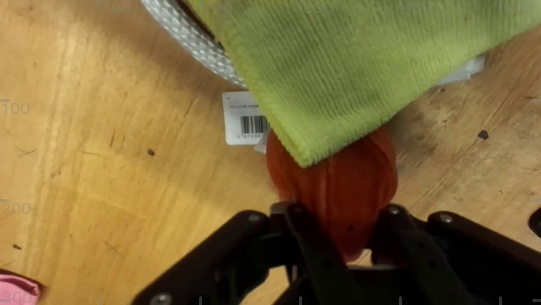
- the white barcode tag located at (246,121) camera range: 181 mm
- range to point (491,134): 179 mm
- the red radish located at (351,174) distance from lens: 131 mm
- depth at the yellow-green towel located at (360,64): 122 mm
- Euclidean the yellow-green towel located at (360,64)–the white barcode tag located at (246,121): 79 mm
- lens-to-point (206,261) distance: 95 mm
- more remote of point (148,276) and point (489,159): point (148,276)
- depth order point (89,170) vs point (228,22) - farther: point (89,170)
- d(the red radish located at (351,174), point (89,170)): 167 mm
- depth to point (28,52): 168 mm
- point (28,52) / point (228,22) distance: 126 mm
